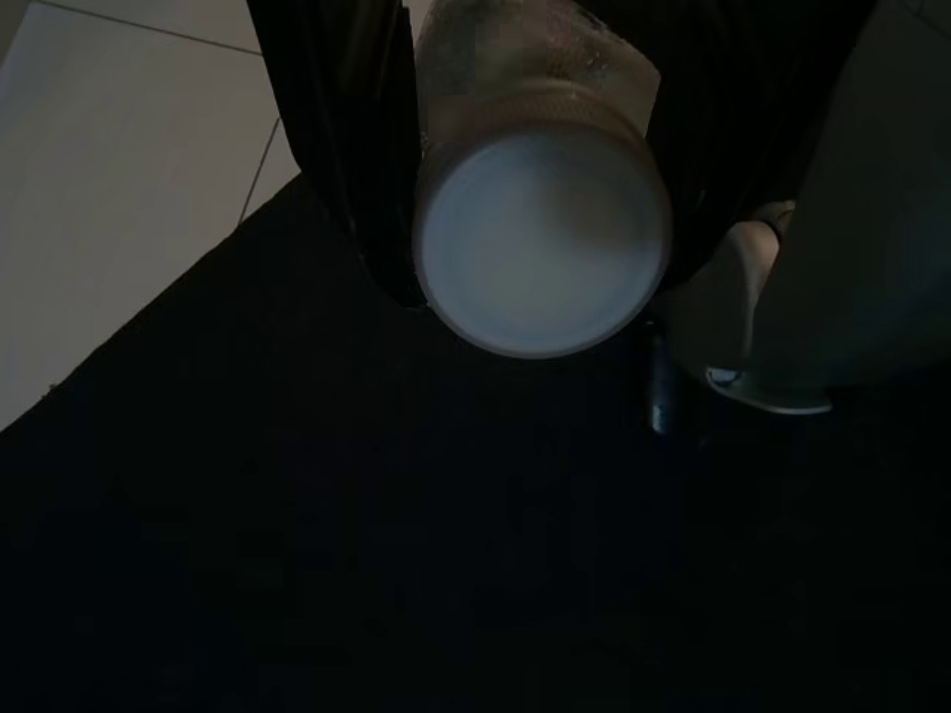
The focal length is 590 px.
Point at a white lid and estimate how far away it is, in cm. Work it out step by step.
Location: (543, 229)
Endpoints: (415, 242), (667, 242)
Span in the image = 667 - 415 = 252 px
Real span ≈ 3.4 cm
Distance = focal length · real span / span in the image = 590 · 3.4 / 252 = 8.0 cm
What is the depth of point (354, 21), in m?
0.063
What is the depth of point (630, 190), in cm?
7.5
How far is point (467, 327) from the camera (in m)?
0.087
